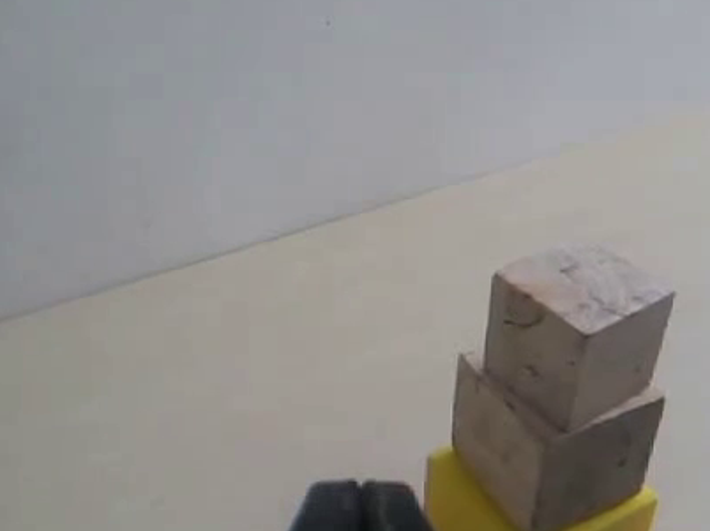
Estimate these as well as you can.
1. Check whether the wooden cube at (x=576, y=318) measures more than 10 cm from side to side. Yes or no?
no
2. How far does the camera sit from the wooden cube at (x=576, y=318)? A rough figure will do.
26 cm
